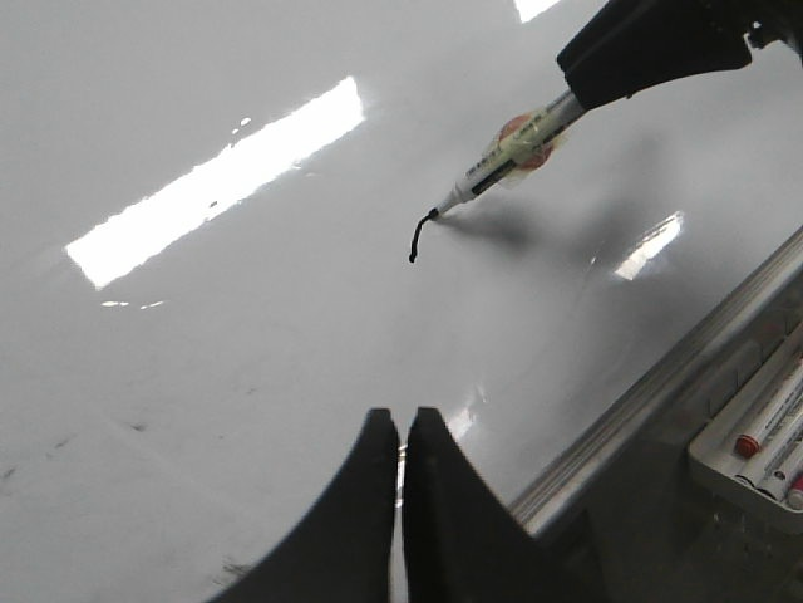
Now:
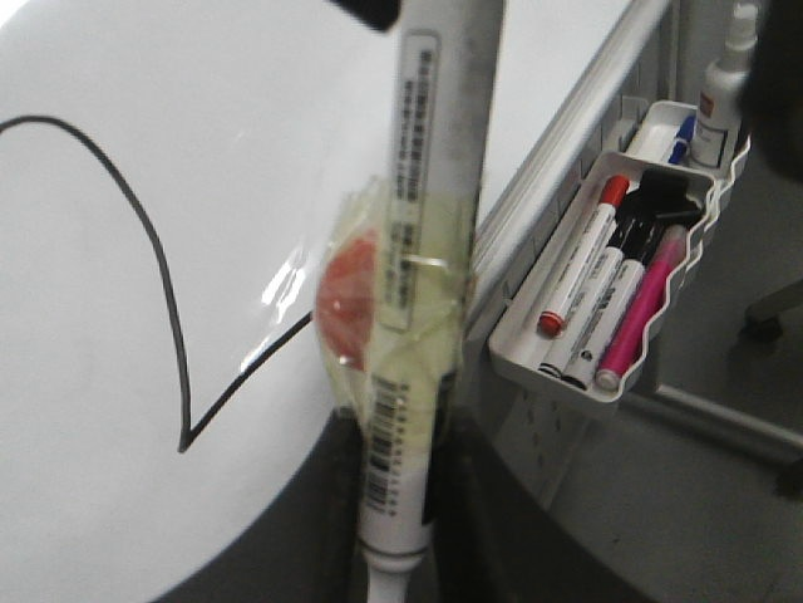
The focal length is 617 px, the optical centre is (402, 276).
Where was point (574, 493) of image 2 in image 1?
out of view
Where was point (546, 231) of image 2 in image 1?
[748, 370]
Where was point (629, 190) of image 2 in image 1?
out of view
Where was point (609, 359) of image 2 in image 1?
[800, 483]
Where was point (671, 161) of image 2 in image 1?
out of view
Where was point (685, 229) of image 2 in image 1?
out of view
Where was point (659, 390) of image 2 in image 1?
out of view
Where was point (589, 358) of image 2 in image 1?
[781, 478]
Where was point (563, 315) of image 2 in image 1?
[760, 441]
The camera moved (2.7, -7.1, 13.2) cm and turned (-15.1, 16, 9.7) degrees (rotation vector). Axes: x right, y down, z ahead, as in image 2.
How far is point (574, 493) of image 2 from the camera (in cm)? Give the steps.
Match in image 1: out of view, so can't triangulate
Depth by eye ~ 98.6 cm
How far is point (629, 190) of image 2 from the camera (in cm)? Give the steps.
Match in image 1: out of view, so can't triangulate
Depth by eye ~ 46.8 cm
